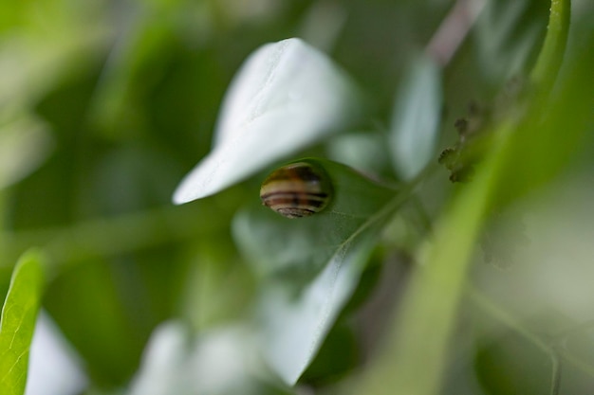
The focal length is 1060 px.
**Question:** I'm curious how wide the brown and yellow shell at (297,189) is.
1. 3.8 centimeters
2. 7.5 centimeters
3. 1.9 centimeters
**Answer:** 3

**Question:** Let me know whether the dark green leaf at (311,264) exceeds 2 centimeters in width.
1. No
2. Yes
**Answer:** 2

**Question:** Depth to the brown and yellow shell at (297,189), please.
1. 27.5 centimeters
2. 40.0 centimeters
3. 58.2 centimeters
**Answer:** 1

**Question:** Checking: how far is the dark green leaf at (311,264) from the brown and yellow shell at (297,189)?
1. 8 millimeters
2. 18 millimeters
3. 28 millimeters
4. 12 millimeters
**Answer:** 3

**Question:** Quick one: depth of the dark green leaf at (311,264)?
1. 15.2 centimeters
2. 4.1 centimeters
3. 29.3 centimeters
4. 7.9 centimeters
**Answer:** 3

